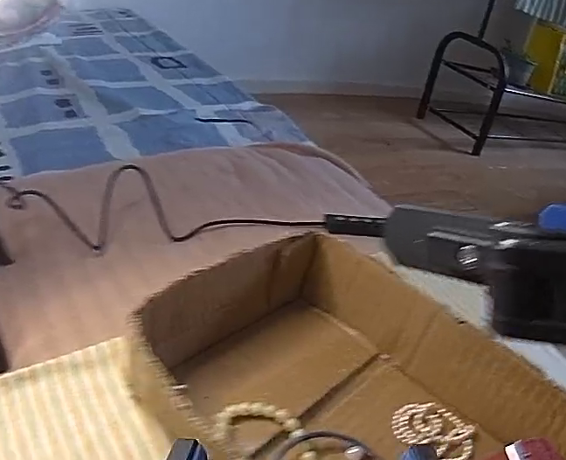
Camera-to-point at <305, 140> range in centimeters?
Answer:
74.3 centimeters.
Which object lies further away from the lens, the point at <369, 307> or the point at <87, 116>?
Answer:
The point at <87, 116>.
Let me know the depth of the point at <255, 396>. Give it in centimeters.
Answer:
31.5 centimeters.
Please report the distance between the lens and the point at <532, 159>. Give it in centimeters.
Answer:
195.2 centimeters.
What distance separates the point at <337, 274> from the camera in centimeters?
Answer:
38.3 centimeters.
